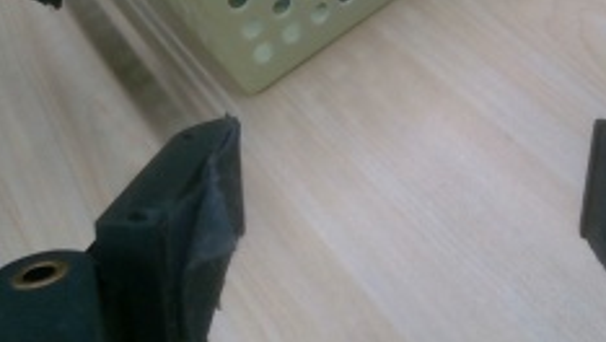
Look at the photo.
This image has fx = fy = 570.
Along the optical axis, what's the offset from the spot at (148, 288) to the spot at (167, 81), in millimeters? Leave out the unit.
200
Is the spot at (369, 99) in excess of 100 millimetres from the lens? (Y/N)
Y
How far is the spot at (249, 76) from me, looking through this camera, in millimeters? Leave out the unit.
241
Need depth of the spot at (50, 138) from the camera. In millimeters, please. Leave out the unit.
274
